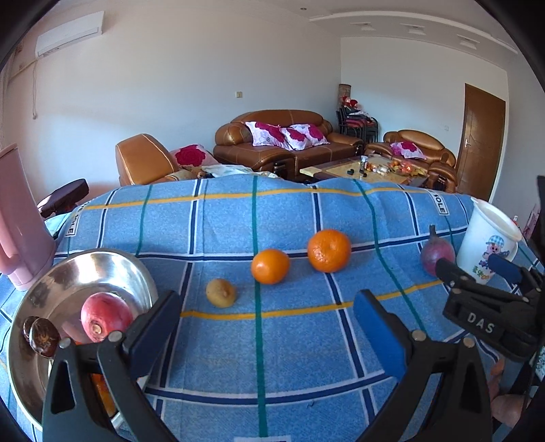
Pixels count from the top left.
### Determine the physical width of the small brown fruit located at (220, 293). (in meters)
About 0.03 m.

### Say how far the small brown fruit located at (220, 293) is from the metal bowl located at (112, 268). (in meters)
About 0.14 m.

